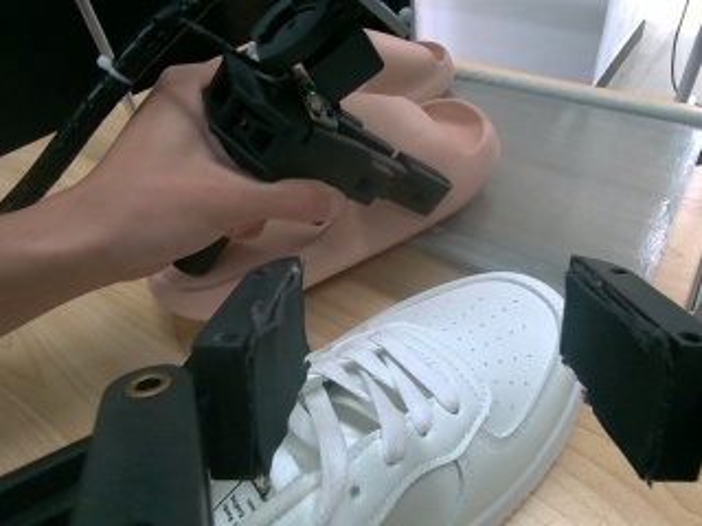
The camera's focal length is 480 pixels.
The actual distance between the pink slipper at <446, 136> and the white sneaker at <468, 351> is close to 174 millimetres.
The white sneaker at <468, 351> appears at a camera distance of 184 millimetres.
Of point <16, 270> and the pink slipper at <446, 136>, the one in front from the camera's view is point <16, 270>.
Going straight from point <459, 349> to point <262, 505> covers 93 millimetres.
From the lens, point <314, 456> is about 138 millimetres away.
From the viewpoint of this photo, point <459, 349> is 185 millimetres away.
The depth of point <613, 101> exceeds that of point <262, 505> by 293 millimetres.
